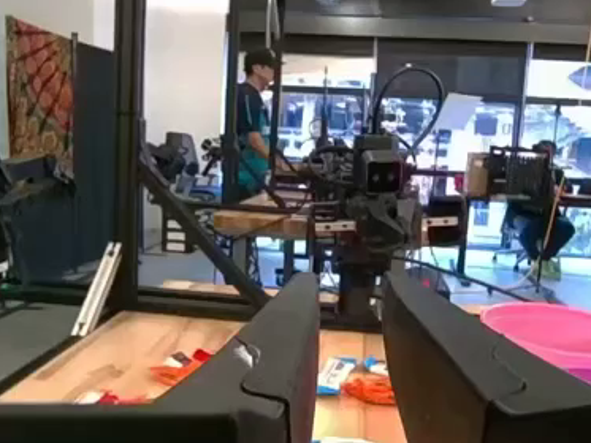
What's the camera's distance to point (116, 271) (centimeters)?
About 79.7cm.

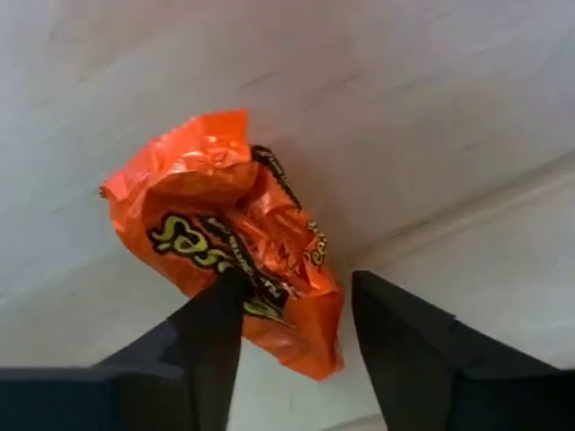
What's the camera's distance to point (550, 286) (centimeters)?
About 11.4cm.

